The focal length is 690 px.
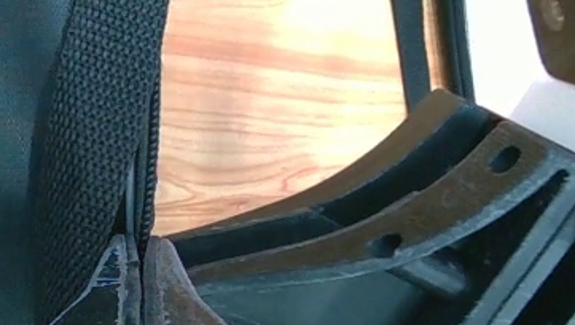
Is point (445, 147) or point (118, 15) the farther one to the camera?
point (445, 147)

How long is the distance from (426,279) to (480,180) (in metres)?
0.025

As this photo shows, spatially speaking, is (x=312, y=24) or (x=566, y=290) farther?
(x=312, y=24)

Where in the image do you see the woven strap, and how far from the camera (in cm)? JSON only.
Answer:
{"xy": [107, 53], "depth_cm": 14.7}

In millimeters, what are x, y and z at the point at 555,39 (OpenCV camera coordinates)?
(67, -32, 195)

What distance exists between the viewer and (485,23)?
342 millimetres

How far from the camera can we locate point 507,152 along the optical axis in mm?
169

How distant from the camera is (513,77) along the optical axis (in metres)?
0.360

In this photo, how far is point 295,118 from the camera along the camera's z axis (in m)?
0.293

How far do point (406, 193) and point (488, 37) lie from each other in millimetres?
178

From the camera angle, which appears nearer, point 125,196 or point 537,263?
point 125,196

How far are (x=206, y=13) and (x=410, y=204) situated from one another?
11.5 centimetres

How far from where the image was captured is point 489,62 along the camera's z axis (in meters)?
0.352

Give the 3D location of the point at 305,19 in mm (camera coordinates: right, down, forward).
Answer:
(6, -57, 285)

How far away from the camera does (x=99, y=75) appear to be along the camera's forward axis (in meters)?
0.146

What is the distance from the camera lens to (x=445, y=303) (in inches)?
6.66

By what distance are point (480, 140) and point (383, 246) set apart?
0.046 meters

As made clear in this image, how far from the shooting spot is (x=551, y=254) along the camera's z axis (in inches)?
6.42
